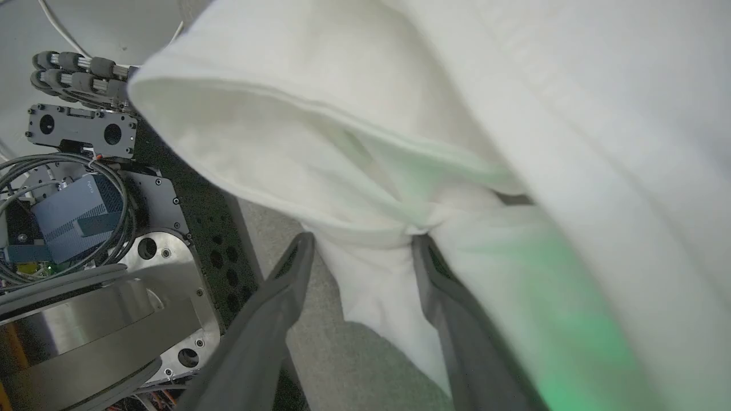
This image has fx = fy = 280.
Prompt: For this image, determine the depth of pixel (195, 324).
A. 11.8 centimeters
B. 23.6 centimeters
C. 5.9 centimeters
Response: B. 23.6 centimeters

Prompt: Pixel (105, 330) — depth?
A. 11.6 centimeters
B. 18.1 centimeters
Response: B. 18.1 centimeters

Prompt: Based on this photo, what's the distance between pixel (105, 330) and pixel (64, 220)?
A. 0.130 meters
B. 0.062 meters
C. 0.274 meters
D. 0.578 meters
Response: A. 0.130 meters

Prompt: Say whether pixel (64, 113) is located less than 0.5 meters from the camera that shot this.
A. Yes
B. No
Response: A. Yes

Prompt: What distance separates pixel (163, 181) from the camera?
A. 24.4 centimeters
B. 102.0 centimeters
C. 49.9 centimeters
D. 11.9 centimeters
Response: A. 24.4 centimeters

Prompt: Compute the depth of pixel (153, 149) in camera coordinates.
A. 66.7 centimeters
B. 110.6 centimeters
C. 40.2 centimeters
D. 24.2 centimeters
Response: D. 24.2 centimeters

